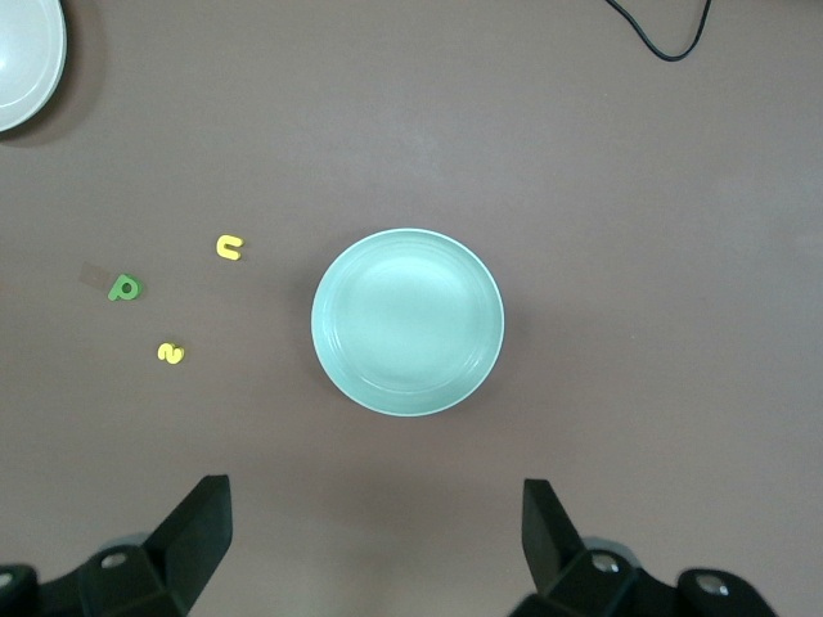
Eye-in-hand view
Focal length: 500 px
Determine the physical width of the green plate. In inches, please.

7.8 in

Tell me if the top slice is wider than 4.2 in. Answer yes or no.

I can't tell, because I don't see any top slice.

